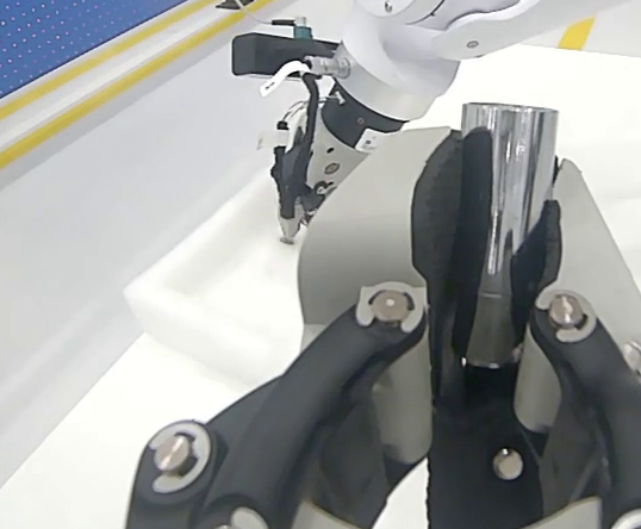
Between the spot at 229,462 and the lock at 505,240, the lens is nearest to the spot at 229,462.
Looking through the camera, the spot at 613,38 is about 2.053 m away.
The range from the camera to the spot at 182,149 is 1.931 m.
